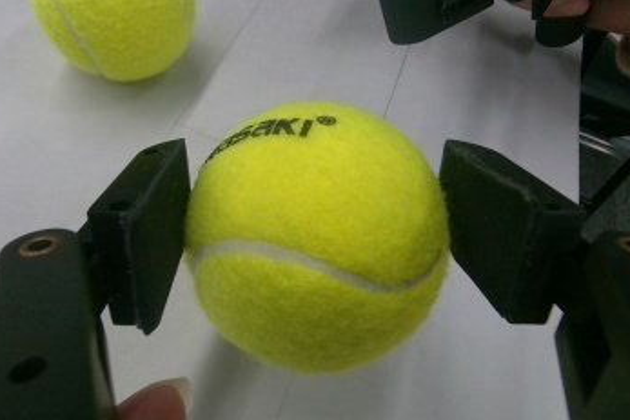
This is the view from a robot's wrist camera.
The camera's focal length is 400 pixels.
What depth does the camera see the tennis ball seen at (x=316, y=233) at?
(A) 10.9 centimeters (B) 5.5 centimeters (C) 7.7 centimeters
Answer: C
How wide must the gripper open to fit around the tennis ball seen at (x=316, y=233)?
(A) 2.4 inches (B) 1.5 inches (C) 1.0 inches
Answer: A
